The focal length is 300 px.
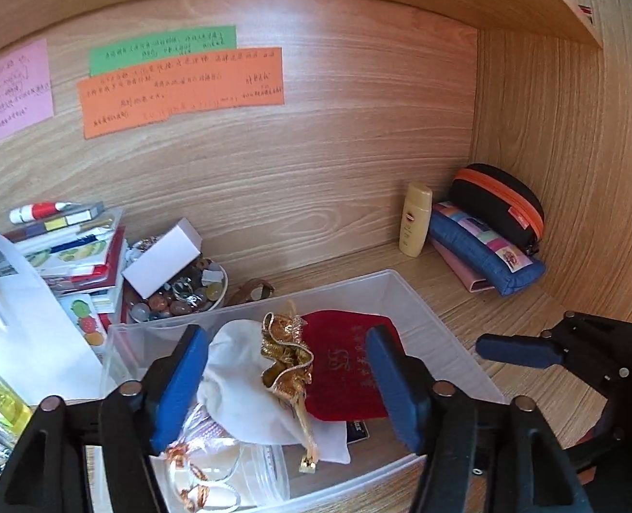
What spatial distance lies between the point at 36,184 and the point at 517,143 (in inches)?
23.61

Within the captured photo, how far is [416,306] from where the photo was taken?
236 millimetres

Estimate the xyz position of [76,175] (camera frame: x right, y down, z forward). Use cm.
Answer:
(-23.7, -8.2, 21.7)

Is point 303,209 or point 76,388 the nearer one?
point 76,388

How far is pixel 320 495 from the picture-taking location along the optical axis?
0.112 metres

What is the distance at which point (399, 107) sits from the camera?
1.109ft

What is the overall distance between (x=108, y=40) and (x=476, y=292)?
1.646 feet

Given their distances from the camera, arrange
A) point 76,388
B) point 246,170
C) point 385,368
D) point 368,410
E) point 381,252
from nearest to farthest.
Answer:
point 385,368 < point 368,410 < point 76,388 < point 246,170 < point 381,252

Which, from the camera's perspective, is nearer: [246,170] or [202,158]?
[202,158]

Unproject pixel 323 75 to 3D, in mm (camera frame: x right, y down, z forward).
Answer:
(12, -195, 279)

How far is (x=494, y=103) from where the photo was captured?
345 mm

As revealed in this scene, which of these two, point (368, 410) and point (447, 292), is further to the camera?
point (447, 292)

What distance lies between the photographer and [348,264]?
1.321 feet

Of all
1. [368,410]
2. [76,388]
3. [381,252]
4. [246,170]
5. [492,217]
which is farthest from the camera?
[381,252]

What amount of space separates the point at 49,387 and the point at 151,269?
0.557ft

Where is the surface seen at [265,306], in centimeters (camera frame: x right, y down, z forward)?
(-4.0, 4.0, 23.4)

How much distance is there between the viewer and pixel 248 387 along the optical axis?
13.3 centimetres

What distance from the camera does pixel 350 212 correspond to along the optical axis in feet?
1.278

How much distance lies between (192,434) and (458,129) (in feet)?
1.597

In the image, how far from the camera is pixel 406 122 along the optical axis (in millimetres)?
353

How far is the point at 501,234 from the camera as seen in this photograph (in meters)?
0.341

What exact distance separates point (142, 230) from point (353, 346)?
0.249 meters

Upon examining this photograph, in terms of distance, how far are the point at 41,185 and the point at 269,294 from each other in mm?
289
